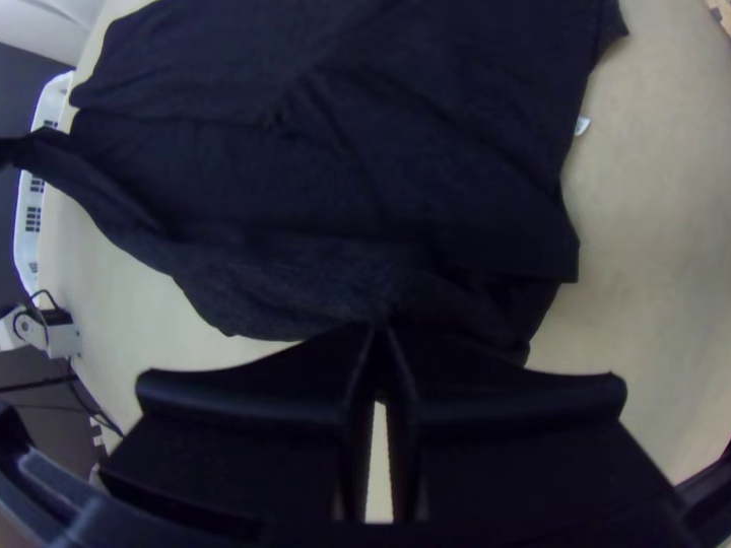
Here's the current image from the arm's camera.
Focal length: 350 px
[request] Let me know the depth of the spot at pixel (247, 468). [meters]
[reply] 0.036 m
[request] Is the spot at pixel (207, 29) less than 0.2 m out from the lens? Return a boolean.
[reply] false
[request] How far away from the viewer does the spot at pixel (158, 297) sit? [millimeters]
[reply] 298 mm
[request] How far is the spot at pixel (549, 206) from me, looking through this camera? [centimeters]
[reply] 15.6 cm
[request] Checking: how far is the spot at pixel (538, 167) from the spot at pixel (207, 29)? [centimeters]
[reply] 31.5 cm
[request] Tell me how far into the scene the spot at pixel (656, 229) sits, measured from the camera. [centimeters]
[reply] 14.4 cm
